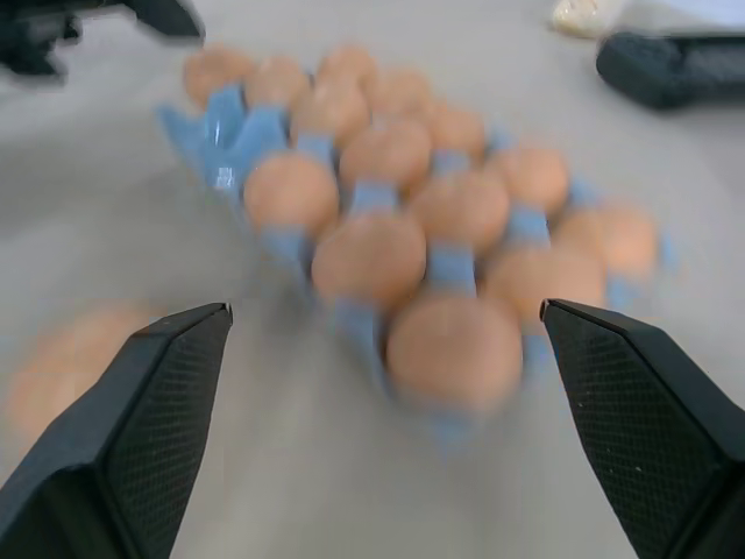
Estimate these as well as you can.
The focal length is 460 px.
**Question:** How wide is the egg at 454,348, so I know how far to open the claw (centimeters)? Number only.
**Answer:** 4.4

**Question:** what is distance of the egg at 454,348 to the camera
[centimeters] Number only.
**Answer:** 14.3

